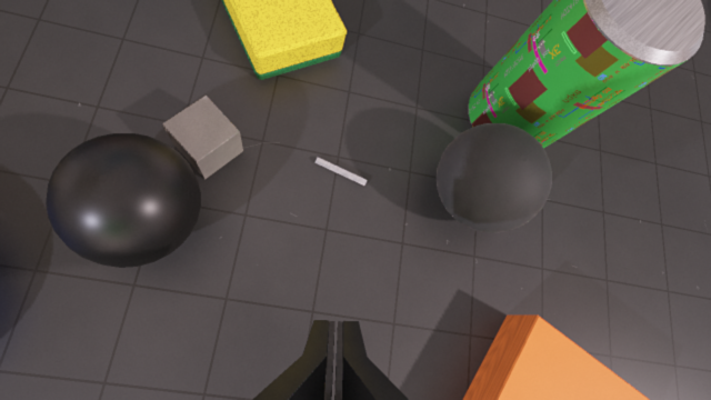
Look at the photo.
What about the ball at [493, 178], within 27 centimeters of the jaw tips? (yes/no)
yes
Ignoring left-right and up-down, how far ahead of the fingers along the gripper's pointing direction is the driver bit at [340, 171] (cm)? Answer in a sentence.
In the pointing direction, the distance still to close between the jaws and the driver bit at [340, 171] is 13.3 centimeters.
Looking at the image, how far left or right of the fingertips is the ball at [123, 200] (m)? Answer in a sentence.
The side offset from the fingertips to the ball at [123, 200] works out to 0.091 meters to the left.
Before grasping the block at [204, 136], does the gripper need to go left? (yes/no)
yes
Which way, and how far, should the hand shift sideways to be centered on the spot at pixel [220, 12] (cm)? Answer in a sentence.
The side-to-side move that centers the gripper on the spot at pixel [220, 12] is 8.3 centimeters to the left.
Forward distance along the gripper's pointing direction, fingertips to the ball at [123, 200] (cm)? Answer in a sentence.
The gripper's remaining advance to be level with the ball at [123, 200] is 4.5 centimeters.
